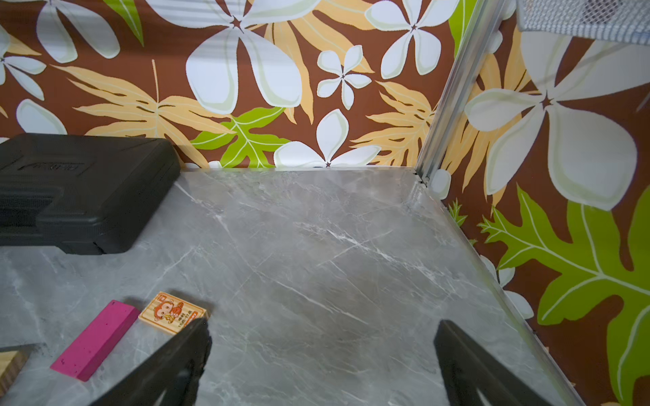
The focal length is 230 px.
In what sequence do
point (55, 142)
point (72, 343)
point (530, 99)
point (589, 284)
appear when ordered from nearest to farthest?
1. point (72, 343)
2. point (589, 284)
3. point (530, 99)
4. point (55, 142)

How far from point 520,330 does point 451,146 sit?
1.057 ft

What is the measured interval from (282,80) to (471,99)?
0.341 metres

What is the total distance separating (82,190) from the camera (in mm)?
280

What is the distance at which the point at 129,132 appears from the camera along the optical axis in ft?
1.359

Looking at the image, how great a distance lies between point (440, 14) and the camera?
0.366 m

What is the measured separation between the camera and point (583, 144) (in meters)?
0.251

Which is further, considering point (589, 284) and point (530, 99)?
point (530, 99)

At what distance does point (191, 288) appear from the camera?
0.271 m

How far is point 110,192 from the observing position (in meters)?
0.281

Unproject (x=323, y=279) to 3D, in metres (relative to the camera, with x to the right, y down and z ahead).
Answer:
(0.001, 0.093, 0.292)

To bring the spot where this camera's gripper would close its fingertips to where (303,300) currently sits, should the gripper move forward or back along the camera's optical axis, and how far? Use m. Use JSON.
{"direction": "forward", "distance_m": 0.177}

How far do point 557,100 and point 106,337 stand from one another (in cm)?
54.7

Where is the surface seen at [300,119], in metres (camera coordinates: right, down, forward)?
(-0.044, -0.149, 0.440)

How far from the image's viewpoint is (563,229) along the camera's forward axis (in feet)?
0.890

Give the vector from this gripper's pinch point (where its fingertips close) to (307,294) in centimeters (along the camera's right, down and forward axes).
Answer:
(-2.0, 5.4, 18.2)

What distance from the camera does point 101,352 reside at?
0.211 metres

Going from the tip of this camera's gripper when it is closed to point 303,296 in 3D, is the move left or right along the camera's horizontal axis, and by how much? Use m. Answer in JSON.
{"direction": "left", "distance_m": 0.024}

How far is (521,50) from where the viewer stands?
322mm

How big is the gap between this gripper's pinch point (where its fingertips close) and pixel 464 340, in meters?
0.052

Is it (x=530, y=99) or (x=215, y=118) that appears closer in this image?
(x=530, y=99)

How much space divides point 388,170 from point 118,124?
1.681 feet

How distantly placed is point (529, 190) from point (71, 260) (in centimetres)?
60.3

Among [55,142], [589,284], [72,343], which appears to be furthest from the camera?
[55,142]

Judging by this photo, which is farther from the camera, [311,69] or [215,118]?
[215,118]

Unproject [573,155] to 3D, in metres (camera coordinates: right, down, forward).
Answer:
(0.287, -0.050, 0.260)

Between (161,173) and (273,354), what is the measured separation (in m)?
0.304
